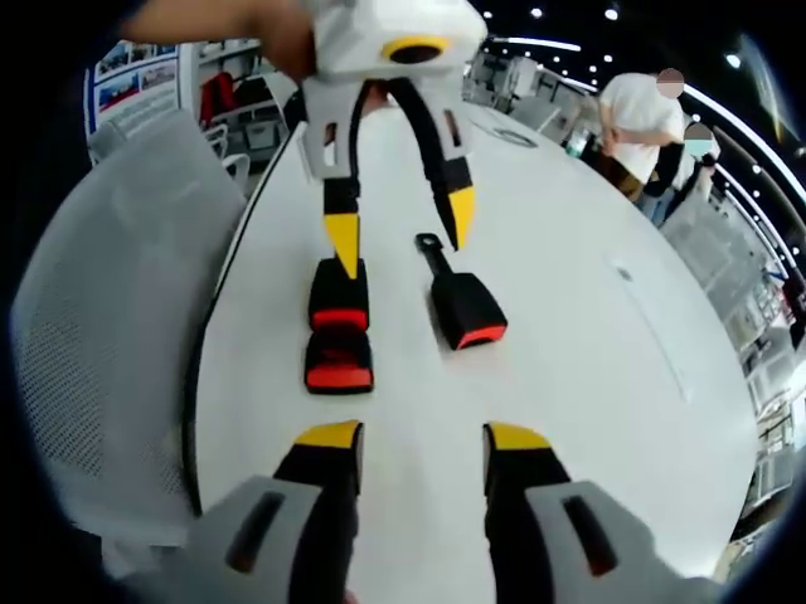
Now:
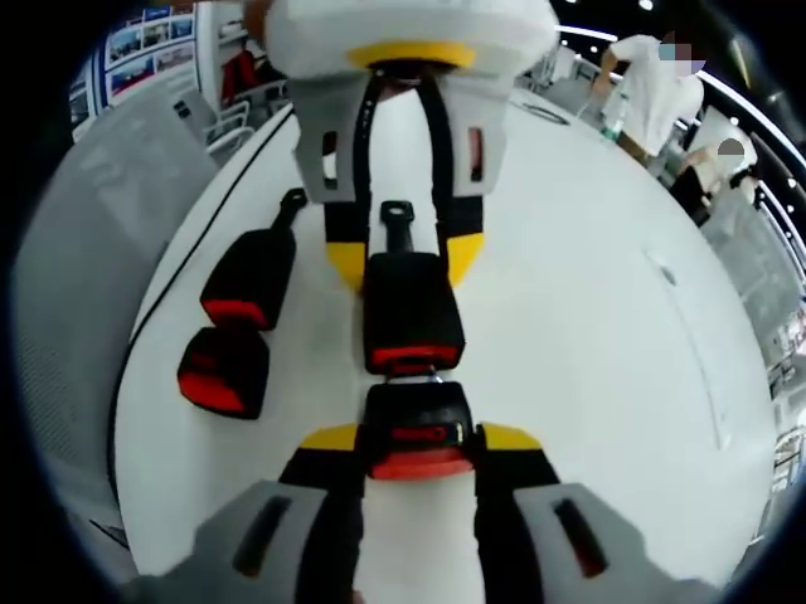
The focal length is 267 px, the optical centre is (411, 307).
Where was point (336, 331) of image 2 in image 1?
[411, 327]
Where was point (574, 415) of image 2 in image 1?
[567, 368]
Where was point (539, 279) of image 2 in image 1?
[529, 284]
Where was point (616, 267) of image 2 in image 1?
[582, 270]
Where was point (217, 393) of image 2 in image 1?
[348, 375]
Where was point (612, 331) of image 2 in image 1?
[583, 315]
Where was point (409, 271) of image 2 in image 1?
[458, 284]
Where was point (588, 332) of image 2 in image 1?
[566, 316]
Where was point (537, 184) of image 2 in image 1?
[517, 211]
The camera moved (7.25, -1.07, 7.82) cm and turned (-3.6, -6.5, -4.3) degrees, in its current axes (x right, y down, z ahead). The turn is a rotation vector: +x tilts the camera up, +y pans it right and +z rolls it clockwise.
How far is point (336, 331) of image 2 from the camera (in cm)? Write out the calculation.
In image 1: (411, 327)
Lens distortion: small
With the camera's turn undone = (411, 327) rotated by (3.6, 6.5, 4.3) degrees = (440, 311)
Disparity in x = 440 - 336 = 104 px
Pixels from centre = 440 - 411 = 29 px
Depth = (focal length * move right - pixels from centre * move ahead) / disparity = (267 * 7.25 - 29 * 7.82) / 104 = (1935.75 - 226.78) / 104 = 1708.97 / 104 = 16.4 cm
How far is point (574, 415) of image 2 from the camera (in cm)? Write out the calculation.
In image 1: (567, 368)
Lens distortion: too large to triangulate
Estimated depth: about 14.2 cm
